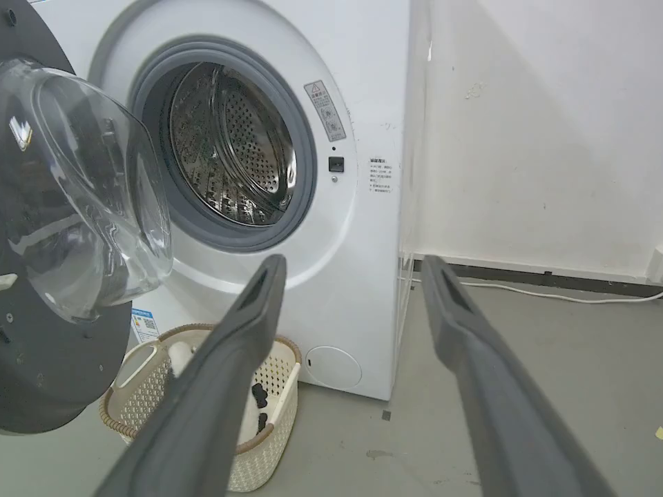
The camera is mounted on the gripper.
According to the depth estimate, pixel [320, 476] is 22.1 inches from the camera.
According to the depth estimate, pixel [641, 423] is 23.3 inches from the camera.
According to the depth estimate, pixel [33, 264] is 11.6 inches from the camera.
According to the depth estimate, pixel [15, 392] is 10.1 inches from the camera.
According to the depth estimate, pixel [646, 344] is 29.8 inches from the camera.
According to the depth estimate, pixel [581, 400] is 25.5 inches from the camera.
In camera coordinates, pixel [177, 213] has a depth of 24.3 inches.
